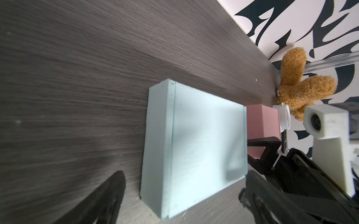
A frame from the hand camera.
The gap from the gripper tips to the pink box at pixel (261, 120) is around 23.3 cm.
